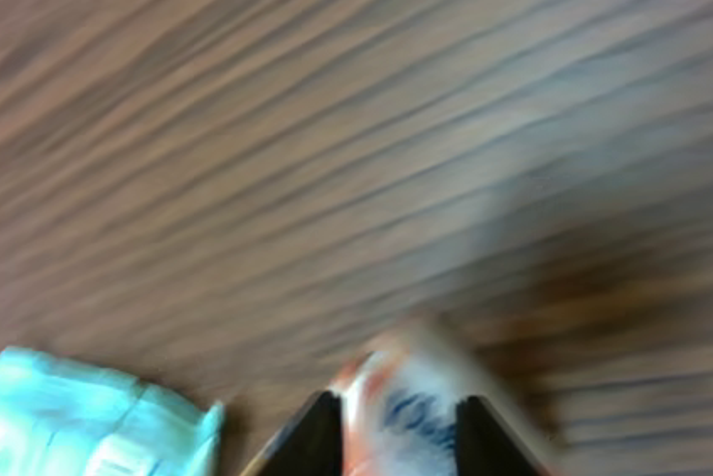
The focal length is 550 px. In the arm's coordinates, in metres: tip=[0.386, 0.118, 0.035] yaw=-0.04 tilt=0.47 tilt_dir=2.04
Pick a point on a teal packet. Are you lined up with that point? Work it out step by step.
Teal packet: pixel (96, 444)
Going straight down, the gripper lands at: (423, 392)
Error right in the image ≈ -0.085 m
Error up in the image ≈ -0.023 m
Image right, in the arm's axes = (cos(yaw), sin(yaw)) = (cos(-0.04), sin(-0.04)) = (0.999, -0.040)
Image up, in the arm's axes = (-sin(yaw), cos(yaw)) = (0.040, 0.999)
Move = error right * image right + error up * image up = -0.085 * (0.999, -0.040) + (-0.023) * (0.040, 0.999) = (-0.086, -0.020) m
New position = tip + move = (0.386, 0.118) + (-0.086, -0.020) = (0.300, 0.098) m
Distance to move = sqrt((-0.086)^2 + (-0.020)^2) = 0.088 m
Lined up (within 0.02 m)? 0.088 >= 0.02, so no
